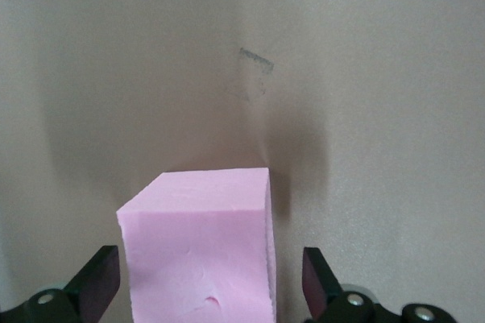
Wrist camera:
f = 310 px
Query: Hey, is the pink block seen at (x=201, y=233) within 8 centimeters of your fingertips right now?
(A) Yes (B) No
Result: A
